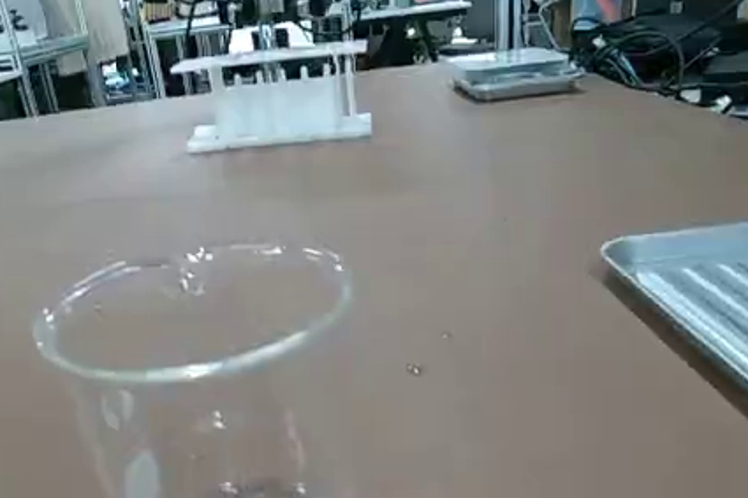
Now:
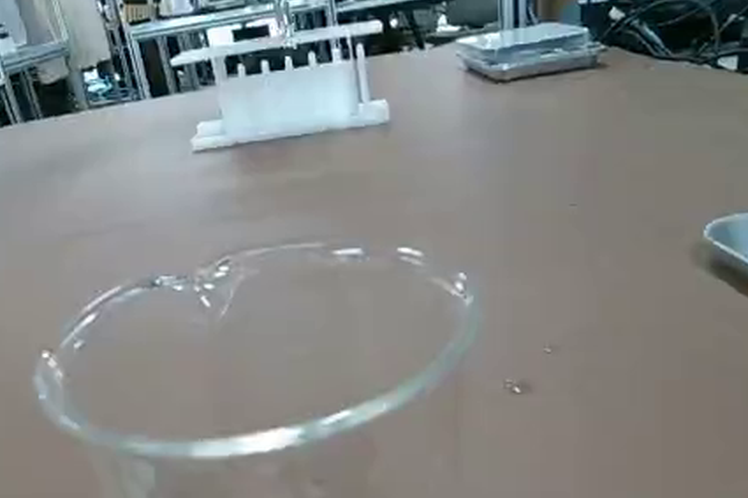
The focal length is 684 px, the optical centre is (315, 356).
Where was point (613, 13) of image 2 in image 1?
[597, 41]
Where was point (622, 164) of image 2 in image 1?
[564, 186]
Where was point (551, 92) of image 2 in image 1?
[525, 114]
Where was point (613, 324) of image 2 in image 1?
[509, 323]
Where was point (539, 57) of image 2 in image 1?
[518, 80]
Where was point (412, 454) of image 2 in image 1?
[314, 414]
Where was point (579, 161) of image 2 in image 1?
[528, 181]
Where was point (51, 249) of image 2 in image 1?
[49, 237]
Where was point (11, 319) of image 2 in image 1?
[7, 296]
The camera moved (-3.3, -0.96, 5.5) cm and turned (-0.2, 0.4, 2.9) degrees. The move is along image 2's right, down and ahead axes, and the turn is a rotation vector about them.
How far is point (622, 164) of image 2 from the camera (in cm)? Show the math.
Match in image 1: (564, 186)
Lens distortion: small
Corrected for the turn = (564, 186) rotated by (0.2, -0.4, -2.9) degrees = (550, 172)
Shift in x = 550 - 622 = -72 px
Pixels from centre = 550 - 315 = 235 px
Depth = (focal length · move right - pixels from centre · move ahead) / shift = (684 · (-3.3) - 235 · 5.5) / (-72) = (-2257.2 - 1292.5) / (-72) = -3549.7 / (-72) = 49.3 cm
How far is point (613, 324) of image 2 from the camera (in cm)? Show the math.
Match in image 1: (509, 323)
Lens distortion: small
Corrected for the turn = (509, 323) rotated by (0.2, -0.4, -2.9) degrees = (502, 311)
Shift in x = 502 - 613 = -111 px
Pixels from centre = 502 - 315 = 187 px
Depth = (focal length · move right - pixels from centre · move ahead) / shift = (684 · (-3.3) - 187 · 5.5) / (-111) = (-2257.2 - 1028.5) / (-111) = -3285.7 / (-111) = 29.6 cm
